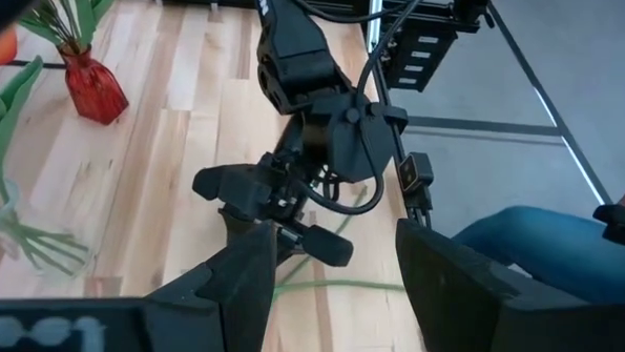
Out of pixel 255,218 and pixel 477,122, which one is the farther away?
pixel 477,122
In this image, is pixel 317,63 over 20 centimetres away from the camera?
yes
How far into the scene is pixel 546,159, counting from the camera, in cm? Round it. Don't use digits.
one hundred eighty-three centimetres
Say the depth of pixel 477,112. Answer in cm. Round it. Don't use digits.
one hundred ninety-four centimetres
Give me the range from the camera to pixel 620,92. Answer in cm. Round it. Don't use digits.
two hundred twenty-seven centimetres
